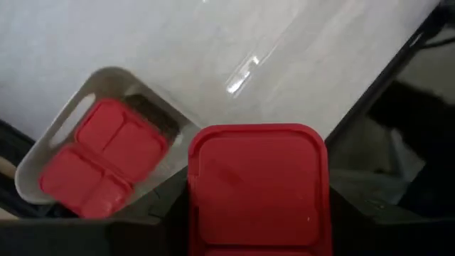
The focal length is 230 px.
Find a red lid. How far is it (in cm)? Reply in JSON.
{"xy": [258, 174], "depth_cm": 7.7}
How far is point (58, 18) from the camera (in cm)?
23.8
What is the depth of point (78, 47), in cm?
24.4
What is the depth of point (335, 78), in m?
0.272
